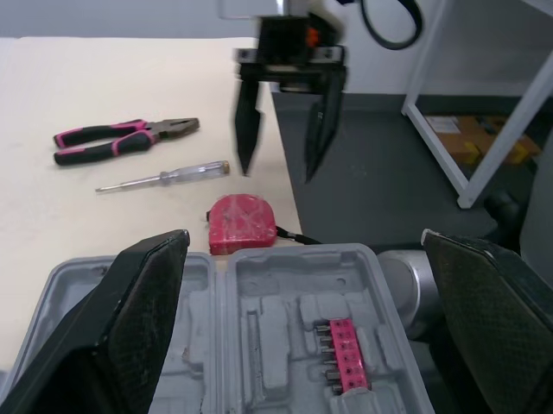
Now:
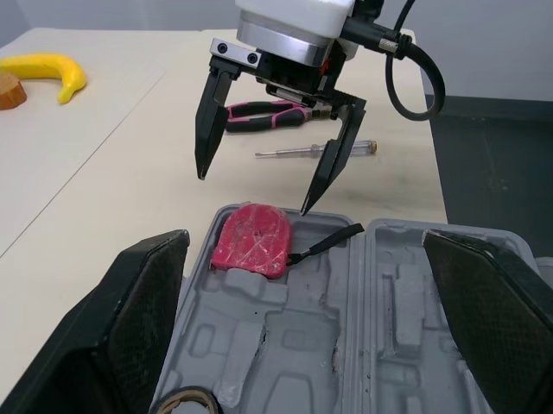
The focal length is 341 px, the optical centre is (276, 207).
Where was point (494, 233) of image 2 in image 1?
[346, 247]
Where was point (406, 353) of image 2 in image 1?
[275, 395]
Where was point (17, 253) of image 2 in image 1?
out of view
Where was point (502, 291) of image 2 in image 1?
on the gripper
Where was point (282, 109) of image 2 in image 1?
[125, 133]
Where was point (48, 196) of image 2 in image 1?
out of view
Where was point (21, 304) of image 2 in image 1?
out of view
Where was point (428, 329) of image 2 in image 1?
[296, 361]
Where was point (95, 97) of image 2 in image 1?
out of view
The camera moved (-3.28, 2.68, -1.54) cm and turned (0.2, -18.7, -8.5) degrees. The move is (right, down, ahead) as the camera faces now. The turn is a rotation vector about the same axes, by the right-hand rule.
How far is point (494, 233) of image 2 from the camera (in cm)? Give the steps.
Same point in image 1: (346, 247)
Lens distortion: small
With the camera's turn undone = (346, 247) rotated by (-0.2, 18.7, 8.5) degrees = (467, 274)
Shift in y = 274 - 233 = 41 px
Pixels from centre = 274 - 207 = 67 px
Depth = (focal length * move down - pixels from centre * move ahead) / shift = (341 * 2.68 - 67 * (-1.54)) / 41 = (913.88 - (-103.18)) / 41 = 1017.06 / 41 = 24.8 cm
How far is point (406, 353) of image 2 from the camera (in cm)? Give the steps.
Same point in image 1: (275, 395)
Lens distortion: small
With the camera's turn undone = (275, 395) rotated by (-0.2, 18.7, 8.5) degrees = (360, 410)
Shift in y = 410 - 353 = 57 px
Pixels from centre = 410 - 207 = 203 px
Depth = (focal length * move down - pixels from centre * move ahead) / shift = (341 * 2.68 - 203 * (-1.54)) / 57 = (913.88 - (-312.62)) / 57 = 1226.5 / 57 = 21.5 cm
